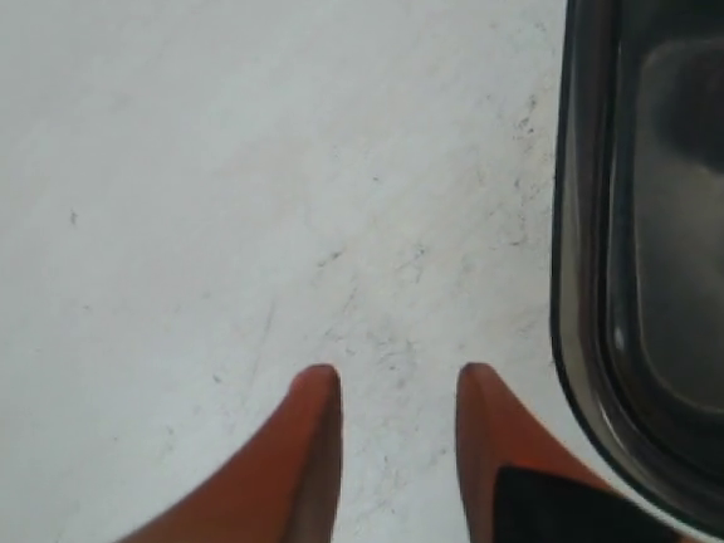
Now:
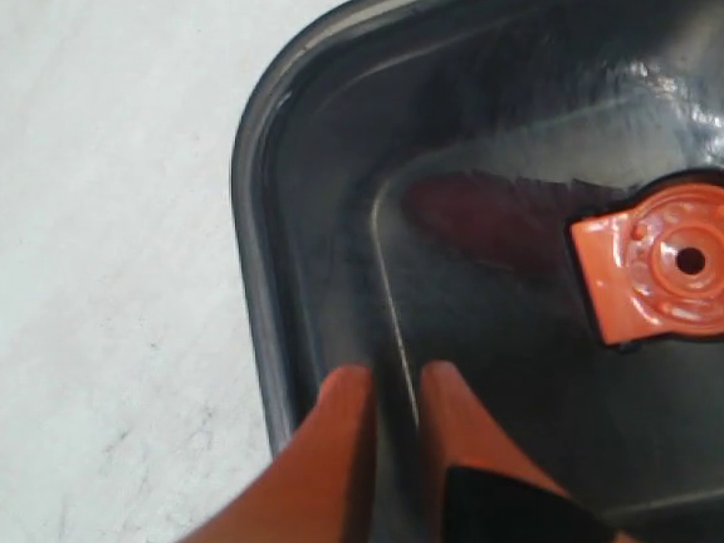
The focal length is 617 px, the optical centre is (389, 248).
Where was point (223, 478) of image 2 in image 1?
[426, 309]
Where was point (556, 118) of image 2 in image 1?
out of view
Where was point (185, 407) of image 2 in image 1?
[399, 241]
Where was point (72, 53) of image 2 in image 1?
out of view
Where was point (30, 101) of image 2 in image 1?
out of view
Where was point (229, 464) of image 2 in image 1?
[434, 298]
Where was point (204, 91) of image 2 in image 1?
out of view
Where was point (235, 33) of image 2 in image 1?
out of view
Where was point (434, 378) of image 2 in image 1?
on the gripper
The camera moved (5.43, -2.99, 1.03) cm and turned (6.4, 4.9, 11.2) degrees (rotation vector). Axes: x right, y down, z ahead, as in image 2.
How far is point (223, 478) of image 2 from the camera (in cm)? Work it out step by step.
Same point in image 1: (426, 309)
Lens distortion: small
Corrected for the turn = (426, 309) rotated by (-6.4, -4.9, -11.2) degrees = (392, 376)
Parallax in x = 392 − 223 = 169 px
Pixels from centre = 392 − 389 = 3 px
Depth = (focal length × move right − pixels from centre × move ahead) / parallax = (617 × 5.43 − 3 × 1.03) / 169 = (3350.31 − 3.09) / 169 = 3347.22 / 169 = 19.8 cm
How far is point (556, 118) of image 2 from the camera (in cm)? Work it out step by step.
Same point in image 1: out of view, so can't triangulate
Depth by eye ≈ 18.4 cm
